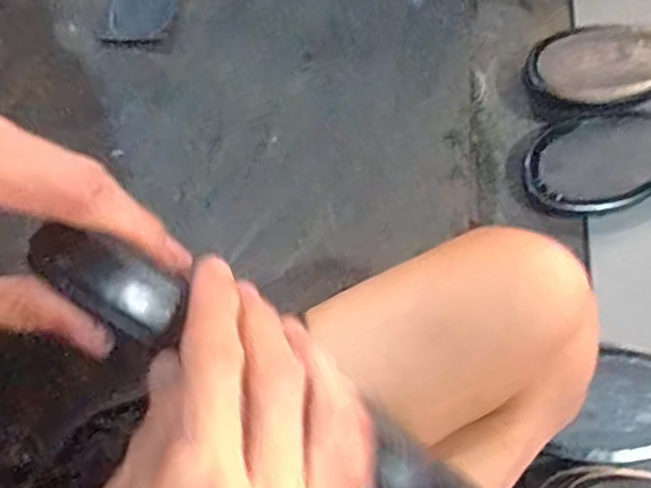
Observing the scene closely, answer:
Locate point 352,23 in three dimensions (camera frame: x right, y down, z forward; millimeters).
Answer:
(28, -229, 668)

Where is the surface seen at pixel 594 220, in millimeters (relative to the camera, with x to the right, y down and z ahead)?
(255, -23, 599)

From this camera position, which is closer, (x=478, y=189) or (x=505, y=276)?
(x=505, y=276)

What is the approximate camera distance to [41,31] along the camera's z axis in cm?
66.7

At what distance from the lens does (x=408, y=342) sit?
36.3 centimetres

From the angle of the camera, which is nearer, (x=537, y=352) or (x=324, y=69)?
(x=537, y=352)

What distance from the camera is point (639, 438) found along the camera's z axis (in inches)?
21.35

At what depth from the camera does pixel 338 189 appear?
605mm

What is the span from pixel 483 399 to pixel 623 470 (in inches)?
9.23

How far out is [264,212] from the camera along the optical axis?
60.8cm

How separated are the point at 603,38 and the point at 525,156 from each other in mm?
142

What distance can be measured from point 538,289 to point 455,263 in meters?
0.050

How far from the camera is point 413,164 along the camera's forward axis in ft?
2.018

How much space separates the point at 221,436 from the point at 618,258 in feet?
1.654

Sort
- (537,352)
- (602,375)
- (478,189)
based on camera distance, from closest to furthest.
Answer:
(537,352), (602,375), (478,189)

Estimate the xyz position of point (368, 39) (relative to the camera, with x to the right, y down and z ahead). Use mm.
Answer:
(44, -211, 662)

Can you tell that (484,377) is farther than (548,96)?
No

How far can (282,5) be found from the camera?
0.675 metres

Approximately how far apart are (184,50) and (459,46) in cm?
28.1

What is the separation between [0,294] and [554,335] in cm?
27.3

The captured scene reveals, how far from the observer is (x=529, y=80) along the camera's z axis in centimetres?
63.9

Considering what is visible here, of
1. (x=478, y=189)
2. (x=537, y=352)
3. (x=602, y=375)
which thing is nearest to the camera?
(x=537, y=352)

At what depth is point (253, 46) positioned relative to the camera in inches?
25.81
